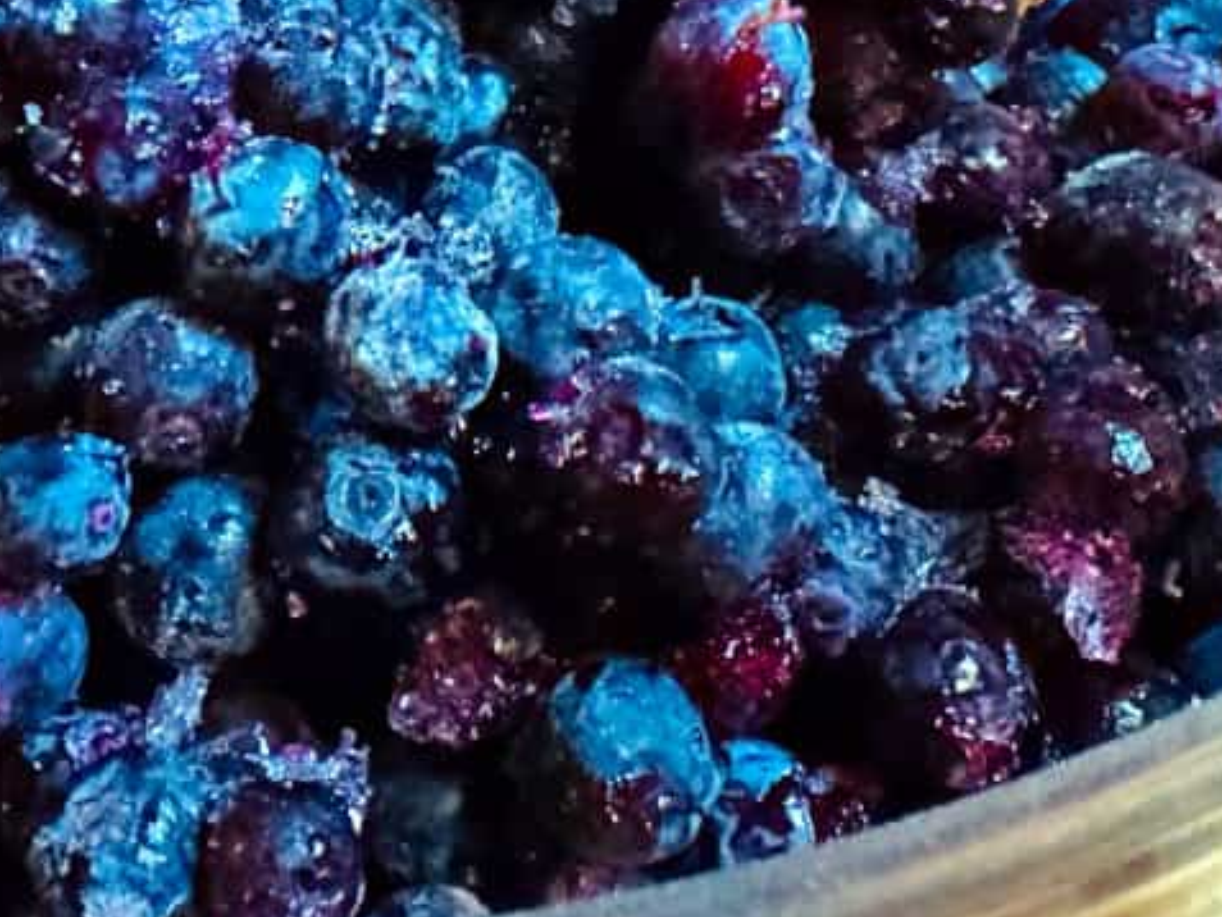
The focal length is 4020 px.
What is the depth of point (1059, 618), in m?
0.223
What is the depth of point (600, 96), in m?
0.250
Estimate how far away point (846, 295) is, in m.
0.241
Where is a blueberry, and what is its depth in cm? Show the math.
Position in the image: (618, 767)
Opposite edges: (585, 669), (659, 861)
Size in pixels = √((659 − 585)² + (861 − 669)²) = 206 px
True size ≈ 1.1 cm
Distance = focal length × true size / size in pixels = 4020 × 1.1 / 206 = 21.5 cm
